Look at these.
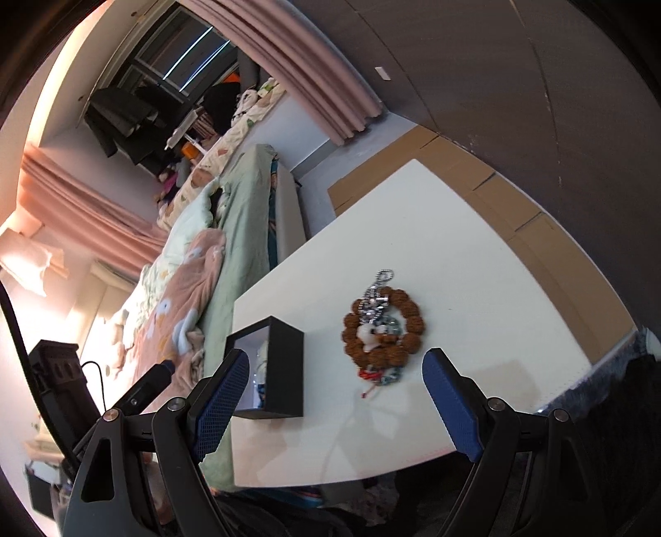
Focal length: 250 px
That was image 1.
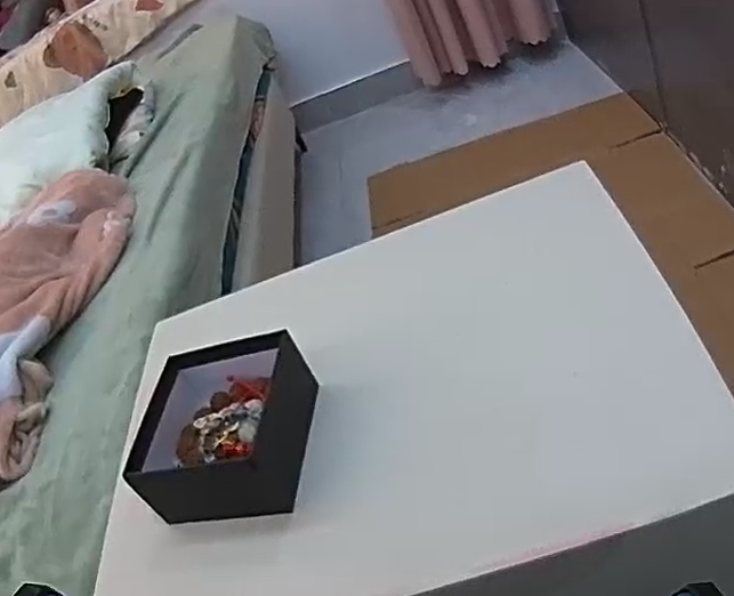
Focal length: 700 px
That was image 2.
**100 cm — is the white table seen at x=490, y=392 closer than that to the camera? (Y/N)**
Y

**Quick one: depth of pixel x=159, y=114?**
126.5 cm

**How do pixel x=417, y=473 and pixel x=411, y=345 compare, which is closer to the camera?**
pixel x=417, y=473

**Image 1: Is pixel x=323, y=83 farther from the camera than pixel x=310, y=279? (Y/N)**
Y

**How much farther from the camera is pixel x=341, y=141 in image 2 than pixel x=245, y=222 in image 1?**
118.9 cm

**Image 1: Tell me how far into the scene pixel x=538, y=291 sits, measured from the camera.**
16.2 cm

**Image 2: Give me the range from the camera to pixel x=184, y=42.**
171.8 cm

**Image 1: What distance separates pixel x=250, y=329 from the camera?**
32.4 cm

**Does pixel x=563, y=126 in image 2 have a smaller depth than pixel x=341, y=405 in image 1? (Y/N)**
N

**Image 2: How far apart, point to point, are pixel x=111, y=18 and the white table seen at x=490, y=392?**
182.0 cm

